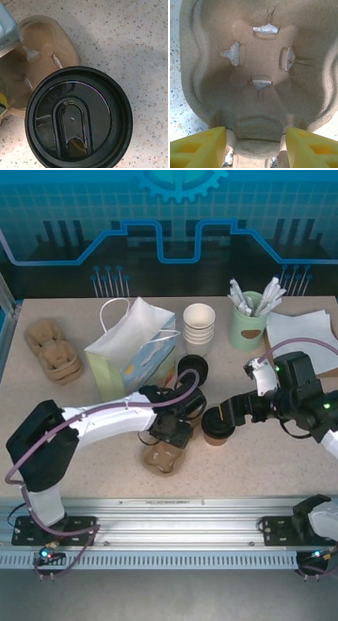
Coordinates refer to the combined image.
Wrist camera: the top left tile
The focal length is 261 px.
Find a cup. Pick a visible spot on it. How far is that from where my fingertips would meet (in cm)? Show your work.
Where the fingertips would meet: pixel (52, 164), depth ≈ 9.3 cm
Cup: pixel (78, 121), depth ≈ 19.8 cm
Ahead = object depth − fingertip depth = 19.8 − 9.3 = 10.5 cm
Right of the fingertips ≈ 2.1 cm
Down from the fingertips ≈ 0.7 cm
Straight-line distance = √(ahead² + right² + down²) = √(10.5² + 2.1² + 0.7²) = 10.7 cm
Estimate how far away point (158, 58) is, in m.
0.29
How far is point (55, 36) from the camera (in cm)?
29.8
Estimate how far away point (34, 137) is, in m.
0.21
